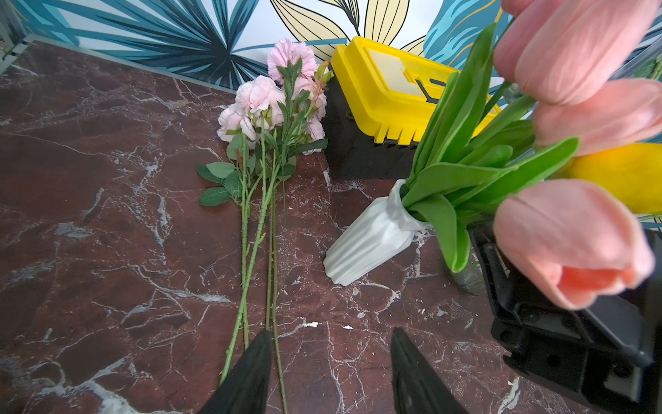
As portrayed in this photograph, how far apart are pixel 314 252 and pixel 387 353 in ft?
0.56

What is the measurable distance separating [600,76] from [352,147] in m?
0.30

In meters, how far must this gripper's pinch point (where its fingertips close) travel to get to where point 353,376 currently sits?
0.26

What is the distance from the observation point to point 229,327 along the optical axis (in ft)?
0.90

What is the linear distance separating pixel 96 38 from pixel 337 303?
0.57 metres

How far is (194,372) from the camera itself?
24.3 centimetres

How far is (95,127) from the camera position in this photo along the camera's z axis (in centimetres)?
32.6

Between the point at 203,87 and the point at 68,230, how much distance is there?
30.2 cm

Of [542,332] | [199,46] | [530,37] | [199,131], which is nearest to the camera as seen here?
[530,37]

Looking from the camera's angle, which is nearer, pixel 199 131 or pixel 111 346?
pixel 111 346

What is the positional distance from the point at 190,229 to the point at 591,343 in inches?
14.73

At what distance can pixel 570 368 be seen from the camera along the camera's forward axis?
133 mm

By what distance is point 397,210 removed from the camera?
218 mm

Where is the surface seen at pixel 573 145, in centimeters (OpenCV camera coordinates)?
(11.9, -2.8, 11.3)

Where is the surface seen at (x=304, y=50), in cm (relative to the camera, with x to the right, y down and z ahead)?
(-3.8, -21.4, 34.1)

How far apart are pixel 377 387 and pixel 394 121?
341mm

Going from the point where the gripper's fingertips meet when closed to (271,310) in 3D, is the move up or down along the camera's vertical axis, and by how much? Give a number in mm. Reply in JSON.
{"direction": "down", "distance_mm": 76}

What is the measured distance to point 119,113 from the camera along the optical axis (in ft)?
1.15

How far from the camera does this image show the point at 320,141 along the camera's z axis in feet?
1.24

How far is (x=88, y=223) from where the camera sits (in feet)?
0.88

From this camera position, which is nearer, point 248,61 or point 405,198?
point 405,198

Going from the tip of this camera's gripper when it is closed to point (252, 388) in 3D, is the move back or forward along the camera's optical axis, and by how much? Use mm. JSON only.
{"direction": "back", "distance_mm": 23}

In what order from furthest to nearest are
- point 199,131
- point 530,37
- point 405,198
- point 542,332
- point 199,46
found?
1. point 199,46
2. point 199,131
3. point 405,198
4. point 542,332
5. point 530,37

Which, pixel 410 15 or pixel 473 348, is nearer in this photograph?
pixel 473 348

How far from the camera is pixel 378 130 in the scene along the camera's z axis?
334mm

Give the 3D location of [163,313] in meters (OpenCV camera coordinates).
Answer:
(-0.185, 0.112, 0.256)

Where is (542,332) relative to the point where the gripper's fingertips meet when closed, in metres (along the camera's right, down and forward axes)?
(0.128, 0.021, 0.045)
